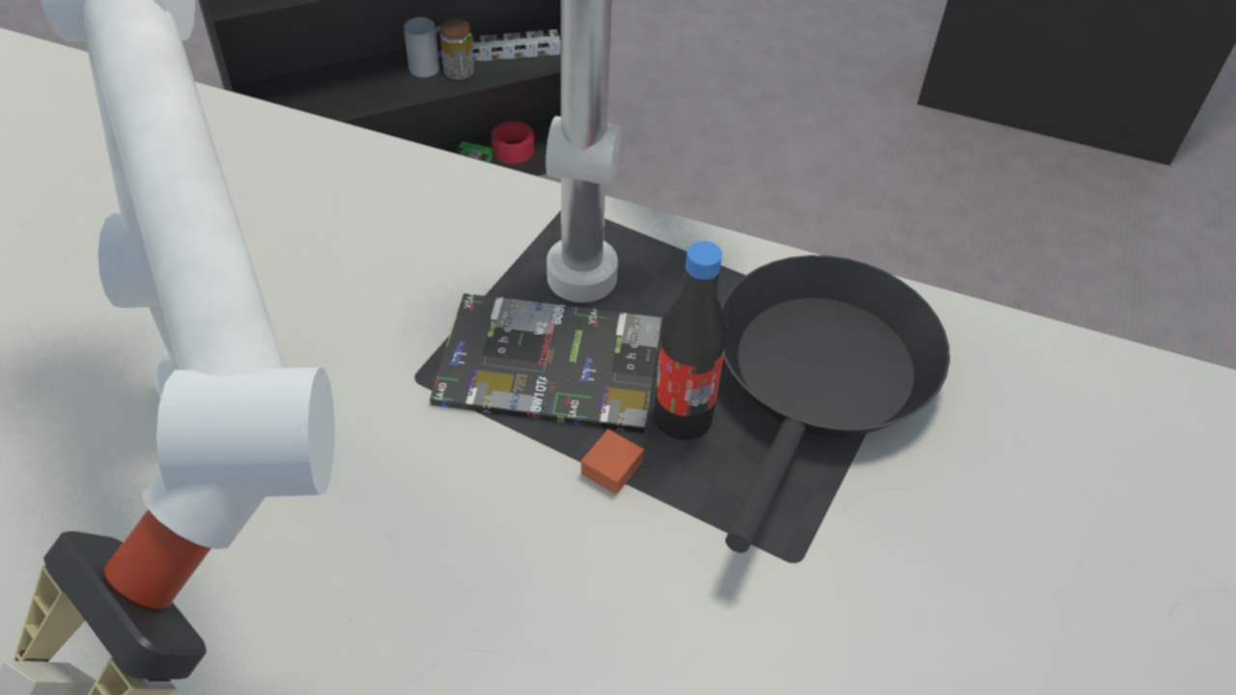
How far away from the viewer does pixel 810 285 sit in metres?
1.209

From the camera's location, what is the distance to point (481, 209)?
1.296m

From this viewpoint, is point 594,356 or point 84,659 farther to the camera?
point 594,356

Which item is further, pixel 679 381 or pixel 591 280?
pixel 591 280

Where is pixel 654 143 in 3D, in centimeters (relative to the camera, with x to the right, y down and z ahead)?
(9.0, -50.9, 270.9)

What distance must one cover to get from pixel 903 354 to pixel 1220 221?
1844 mm

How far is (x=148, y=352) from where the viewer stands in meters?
1.135

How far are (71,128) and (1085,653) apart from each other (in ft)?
4.240

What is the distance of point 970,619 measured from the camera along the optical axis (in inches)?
38.11

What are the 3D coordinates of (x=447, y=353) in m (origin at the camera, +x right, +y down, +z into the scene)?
(-0.178, 0.007, 1.135)

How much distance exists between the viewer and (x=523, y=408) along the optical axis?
3.581 feet

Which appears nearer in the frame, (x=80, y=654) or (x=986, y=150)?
(x=80, y=654)

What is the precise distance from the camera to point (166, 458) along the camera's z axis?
0.668 meters

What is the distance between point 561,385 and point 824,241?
1509 millimetres

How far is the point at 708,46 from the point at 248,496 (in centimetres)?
252.3

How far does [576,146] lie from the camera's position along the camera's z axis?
1.056 m

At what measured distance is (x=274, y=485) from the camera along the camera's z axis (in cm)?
68.3

